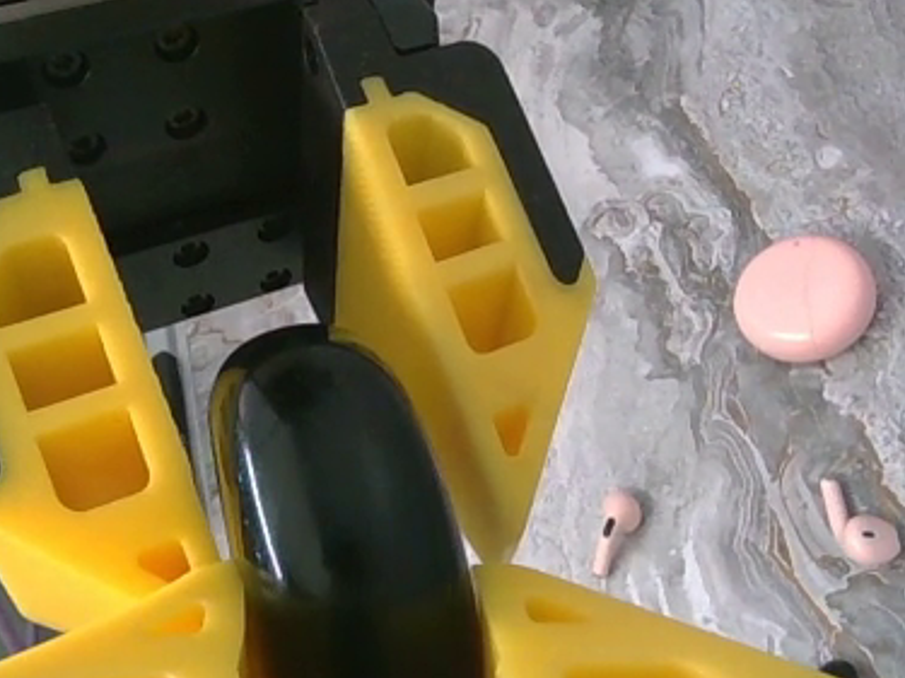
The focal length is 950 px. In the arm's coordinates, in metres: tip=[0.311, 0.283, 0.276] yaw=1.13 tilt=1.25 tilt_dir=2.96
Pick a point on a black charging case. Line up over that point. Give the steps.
Black charging case: pixel (351, 573)
Where the gripper would land: (368, 613)
Error right in the image: about 0.010 m
Error up in the image: about -0.004 m
Image right, in the arm's axes = (cos(yaw), sin(yaw)) = (cos(1.13), sin(1.13)) = (0.427, 0.904)
Image up, in the arm's axes = (-sin(yaw), cos(yaw)) = (-0.904, 0.427)
Move = error right * image right + error up * image up = 0.010 * (0.427, 0.904) + (-0.004) * (-0.904, 0.427) = (0.008, 0.007) m
Target = tip + move = (0.311, 0.283) + (0.008, 0.007) = (0.319, 0.290) m
Length of the move = sqrt(0.008^2 + 0.007^2) = 0.011 m
Lined up before moving (within 0.02 m)? 0.011 < 0.02, so yes
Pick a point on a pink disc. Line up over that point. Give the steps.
Pink disc: pixel (807, 295)
Where the gripper would land: (368, 613)
Error right in the image: about 0.021 m
Error up in the image: about 0.177 m
Image right, in the arm's axes = (cos(yaw), sin(yaw)) = (cos(1.13), sin(1.13)) = (0.427, 0.904)
Image up, in the arm's axes = (-sin(yaw), cos(yaw)) = (-0.904, 0.427)
Move = error right * image right + error up * image up = 0.021 * (0.427, 0.904) + 0.177 * (-0.904, 0.427) = (-0.151, 0.095) m
Target = tip + move = (0.311, 0.283) + (-0.151, 0.095) = (0.160, 0.378) m
Length of the move = sqrt((-0.151)^2 + 0.095^2) = 0.178 m
Lined up before moving (within 0.02 m)? 0.178 >= 0.02, so no
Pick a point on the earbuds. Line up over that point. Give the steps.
Earbuds: pixel (619, 522)
Where the gripper would land: (368, 613)
Error right in the image: about -0.072 m, ignoring height (the point only appears right of the landing spot because of the viewpoint)
Error up in the image: about 0.123 m
Image right, in the arm's axes = (cos(yaw), sin(yaw)) = (cos(1.13), sin(1.13)) = (0.427, 0.904)
Image up, in the arm's axes = (-sin(yaw), cos(yaw)) = (-0.904, 0.427)
Move = error right * image right + error up * image up = -0.072 * (0.427, 0.904) + 0.123 * (-0.904, 0.427) = (-0.142, -0.013) m
Target = tip + move = (0.311, 0.283) + (-0.142, -0.013) = (0.169, 0.270) m
Length of the move = sqrt((-0.142)^2 + (-0.013)^2) = 0.143 m
Lined up before moving (within 0.02 m)? 0.143 >= 0.02, so no
